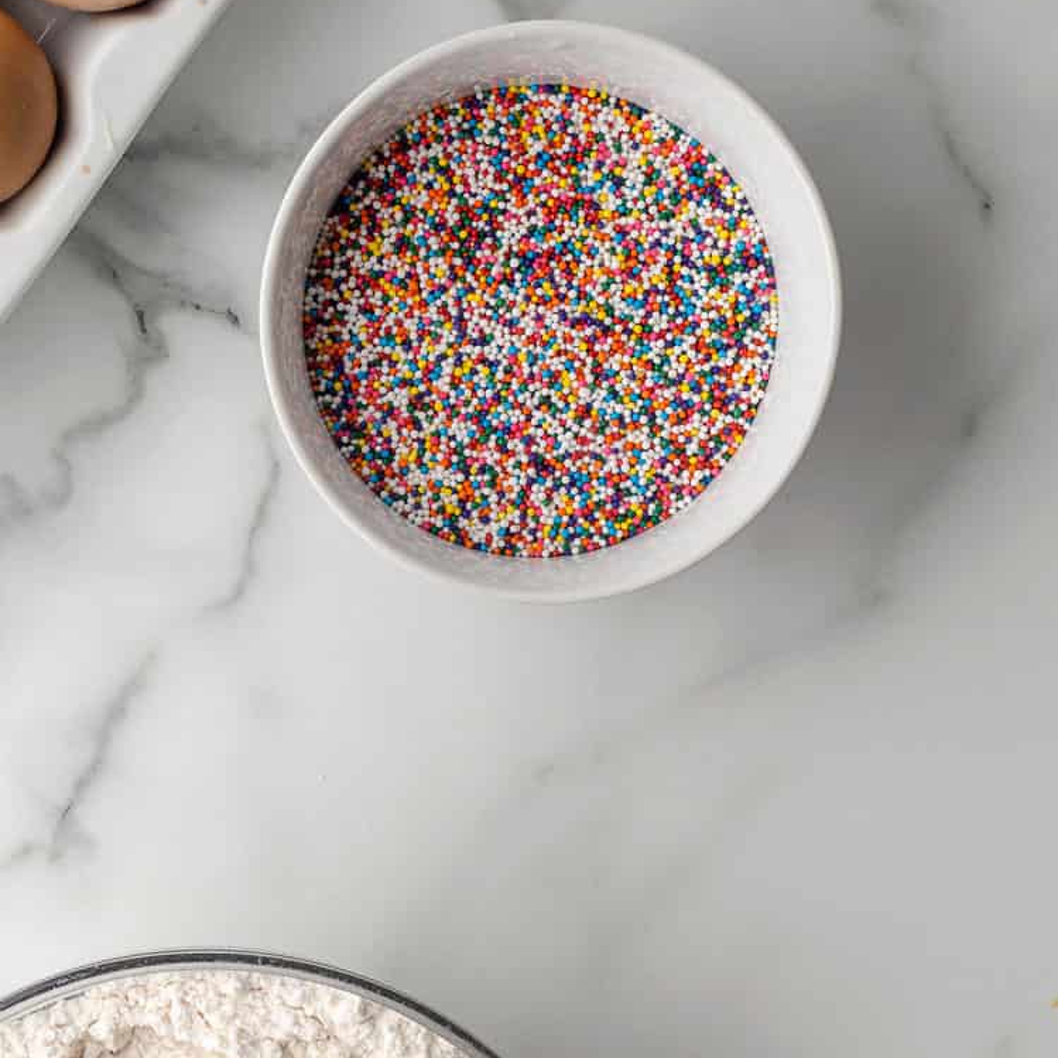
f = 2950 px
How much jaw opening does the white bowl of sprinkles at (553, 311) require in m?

approximately 0.120 metres

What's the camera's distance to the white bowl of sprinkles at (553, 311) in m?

approximately 0.610 metres

